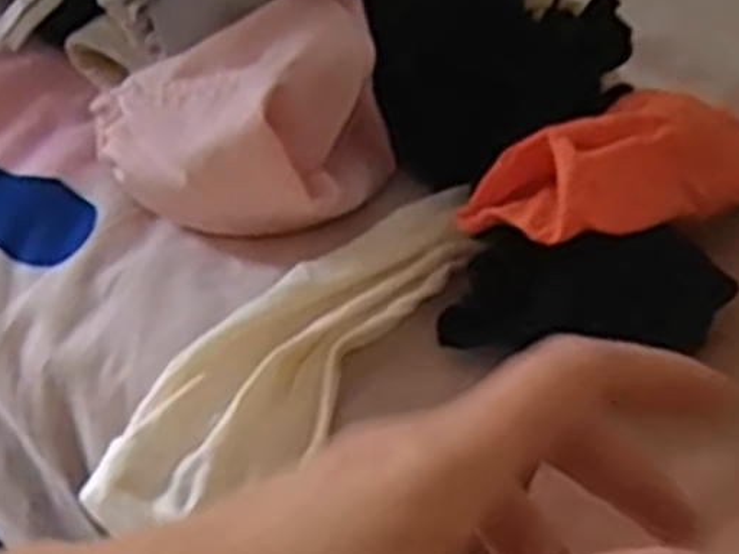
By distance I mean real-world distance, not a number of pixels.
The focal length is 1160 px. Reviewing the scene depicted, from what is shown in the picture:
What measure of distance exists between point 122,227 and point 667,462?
8.45 inches

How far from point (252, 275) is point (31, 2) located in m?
0.176

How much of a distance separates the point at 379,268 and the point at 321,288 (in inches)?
0.94

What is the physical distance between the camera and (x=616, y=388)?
26.3 centimetres

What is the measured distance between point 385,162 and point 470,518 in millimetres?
242

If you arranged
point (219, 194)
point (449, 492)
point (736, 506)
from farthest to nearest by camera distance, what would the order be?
point (219, 194) > point (736, 506) > point (449, 492)

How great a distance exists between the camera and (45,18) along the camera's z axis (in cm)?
50.6

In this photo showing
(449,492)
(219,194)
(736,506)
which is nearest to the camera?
(449,492)

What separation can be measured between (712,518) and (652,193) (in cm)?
10.7

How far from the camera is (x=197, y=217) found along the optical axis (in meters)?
0.424

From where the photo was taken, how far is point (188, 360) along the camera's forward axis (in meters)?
0.388

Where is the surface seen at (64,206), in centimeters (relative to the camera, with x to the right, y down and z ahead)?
(-12.1, -2.8, 45.4)

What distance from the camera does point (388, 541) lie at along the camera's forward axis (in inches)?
9.11

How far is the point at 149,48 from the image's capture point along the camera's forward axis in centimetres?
45.3

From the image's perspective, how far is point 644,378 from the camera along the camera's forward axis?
267 mm

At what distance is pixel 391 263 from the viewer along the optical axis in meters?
0.416

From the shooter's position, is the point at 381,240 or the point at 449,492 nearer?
the point at 449,492

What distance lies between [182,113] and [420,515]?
22.8 centimetres

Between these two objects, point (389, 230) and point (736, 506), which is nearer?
point (736, 506)

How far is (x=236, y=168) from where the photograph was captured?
1.337 feet

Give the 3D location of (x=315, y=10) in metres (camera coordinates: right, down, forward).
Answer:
(-0.020, -0.098, 0.435)

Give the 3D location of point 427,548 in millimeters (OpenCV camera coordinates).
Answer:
(12, 55, 235)

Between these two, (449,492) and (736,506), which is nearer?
(449,492)
